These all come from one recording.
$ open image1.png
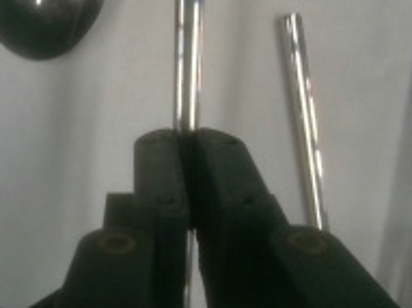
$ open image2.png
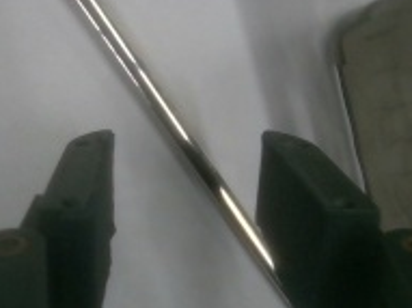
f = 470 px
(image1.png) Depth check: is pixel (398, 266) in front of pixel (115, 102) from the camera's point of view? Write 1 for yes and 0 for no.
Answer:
0
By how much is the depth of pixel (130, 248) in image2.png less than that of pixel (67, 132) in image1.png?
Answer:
33mm.
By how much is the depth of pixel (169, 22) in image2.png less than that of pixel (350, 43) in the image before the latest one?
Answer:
63mm.
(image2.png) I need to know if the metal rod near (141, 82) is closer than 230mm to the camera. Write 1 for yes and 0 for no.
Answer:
1
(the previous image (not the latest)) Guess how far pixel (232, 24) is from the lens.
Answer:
Approximately 176mm.
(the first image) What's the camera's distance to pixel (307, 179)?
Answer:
Approximately 194mm.
